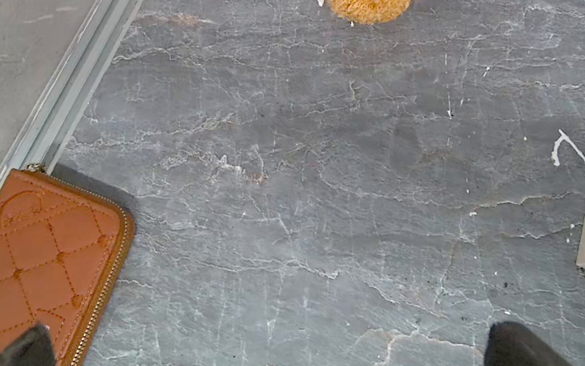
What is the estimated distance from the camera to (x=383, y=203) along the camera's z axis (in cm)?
31.9

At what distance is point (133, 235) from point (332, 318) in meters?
0.15

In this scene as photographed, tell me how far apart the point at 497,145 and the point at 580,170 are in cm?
5.4

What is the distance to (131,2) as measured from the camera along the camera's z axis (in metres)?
0.37

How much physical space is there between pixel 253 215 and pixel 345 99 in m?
0.11

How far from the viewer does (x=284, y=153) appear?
33.0cm

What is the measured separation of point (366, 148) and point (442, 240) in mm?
77

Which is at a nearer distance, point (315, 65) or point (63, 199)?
point (63, 199)

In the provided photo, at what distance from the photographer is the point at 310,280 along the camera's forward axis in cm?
31.2

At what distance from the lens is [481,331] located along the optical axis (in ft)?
0.98

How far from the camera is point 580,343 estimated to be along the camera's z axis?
0.969 feet

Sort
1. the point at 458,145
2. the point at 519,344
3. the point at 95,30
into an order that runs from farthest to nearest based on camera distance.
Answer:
the point at 95,30
the point at 458,145
the point at 519,344

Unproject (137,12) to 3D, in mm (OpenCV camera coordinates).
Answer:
(-135, -139, 363)

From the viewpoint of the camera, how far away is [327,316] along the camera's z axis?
0.31 meters

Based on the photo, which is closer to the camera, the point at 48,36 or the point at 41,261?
the point at 41,261

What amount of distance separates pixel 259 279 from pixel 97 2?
1.014ft

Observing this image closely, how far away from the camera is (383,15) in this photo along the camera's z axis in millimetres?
311

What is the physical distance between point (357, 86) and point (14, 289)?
10.61 inches

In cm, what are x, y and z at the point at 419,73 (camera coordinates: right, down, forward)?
(9.7, -8.0, 33.5)

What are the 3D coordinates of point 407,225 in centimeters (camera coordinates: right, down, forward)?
(7.8, 2.5, 31.5)

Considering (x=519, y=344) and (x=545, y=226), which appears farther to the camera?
(x=545, y=226)

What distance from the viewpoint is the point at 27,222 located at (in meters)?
0.30

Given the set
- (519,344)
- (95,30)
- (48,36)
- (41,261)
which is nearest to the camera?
(519,344)
